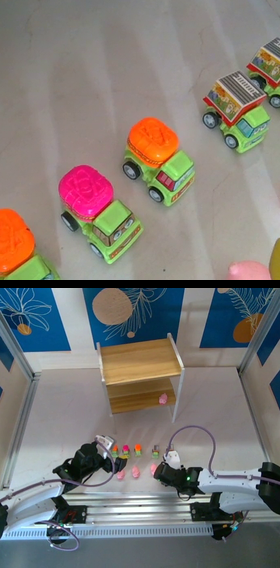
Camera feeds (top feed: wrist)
How should the jaws travel relative to themselves to get to the orange-topped car seen at [12, 263]? Roughly is fine.
left by 2 inches, down by 2 inches, forward by 2 inches

How far to go forward till I'm level with the magenta-topped car seen at [97, 210]? Roughly is fine.
3 inches

does the gripper's pointing line pass within 2 inches of the magenta-topped car seen at [97, 210]
yes

